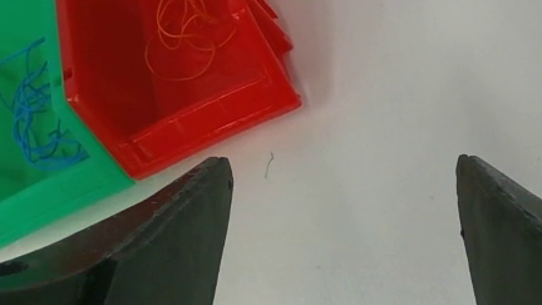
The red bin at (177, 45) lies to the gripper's left.
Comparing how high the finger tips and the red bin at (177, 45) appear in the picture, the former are lower.
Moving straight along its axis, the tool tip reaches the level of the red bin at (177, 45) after 0.203 m.
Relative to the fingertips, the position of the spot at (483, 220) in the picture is lower.
